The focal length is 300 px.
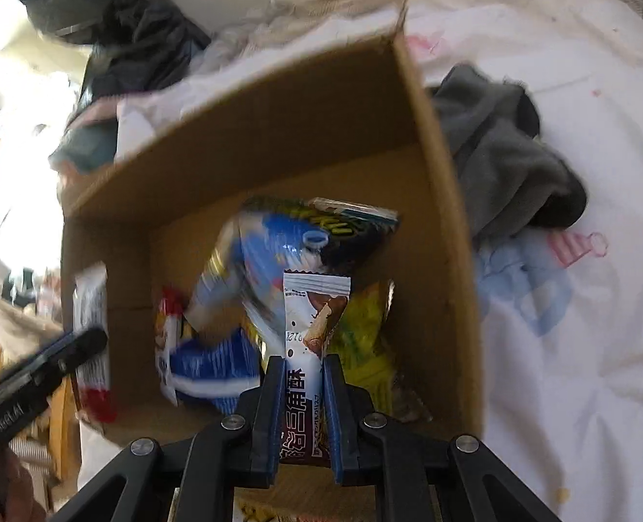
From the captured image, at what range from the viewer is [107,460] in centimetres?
22.5

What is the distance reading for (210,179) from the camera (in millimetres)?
194

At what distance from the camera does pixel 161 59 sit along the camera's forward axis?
1.779ft

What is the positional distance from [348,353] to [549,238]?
0.546ft

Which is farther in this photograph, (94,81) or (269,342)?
(94,81)

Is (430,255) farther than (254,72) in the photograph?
No

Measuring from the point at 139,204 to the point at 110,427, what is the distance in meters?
0.18

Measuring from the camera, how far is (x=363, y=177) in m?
0.19

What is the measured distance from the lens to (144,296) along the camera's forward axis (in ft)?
0.85

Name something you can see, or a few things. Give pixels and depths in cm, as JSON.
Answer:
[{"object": "grey cloth", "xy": [506, 150], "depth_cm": 15.6}, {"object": "box", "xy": [267, 126], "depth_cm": 14.4}]

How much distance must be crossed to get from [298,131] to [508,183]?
132 mm

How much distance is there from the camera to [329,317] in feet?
0.38

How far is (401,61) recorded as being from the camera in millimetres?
87

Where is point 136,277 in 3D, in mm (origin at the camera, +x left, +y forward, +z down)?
(182, 256, 12)

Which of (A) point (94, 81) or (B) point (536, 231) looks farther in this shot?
(A) point (94, 81)

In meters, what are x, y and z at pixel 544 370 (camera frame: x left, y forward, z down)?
(-0.137, 0.136, 0.062)

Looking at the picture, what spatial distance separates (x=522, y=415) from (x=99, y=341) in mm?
259

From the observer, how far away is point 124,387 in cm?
21.4
